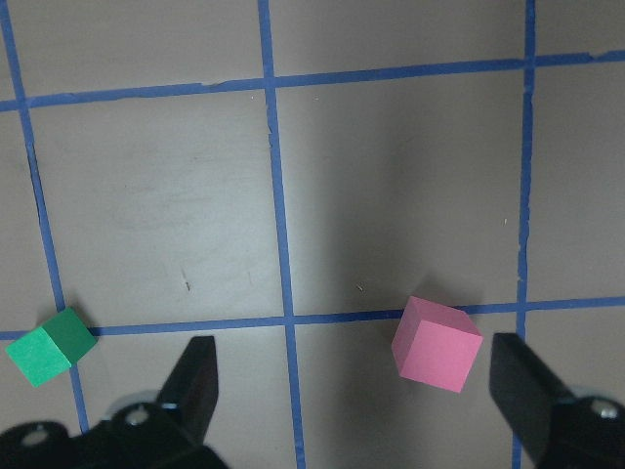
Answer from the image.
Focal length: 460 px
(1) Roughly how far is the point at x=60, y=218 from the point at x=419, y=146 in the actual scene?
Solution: 14.1 inches
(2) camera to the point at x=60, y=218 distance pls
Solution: 17.8 inches
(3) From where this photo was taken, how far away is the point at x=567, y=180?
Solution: 17.1 inches
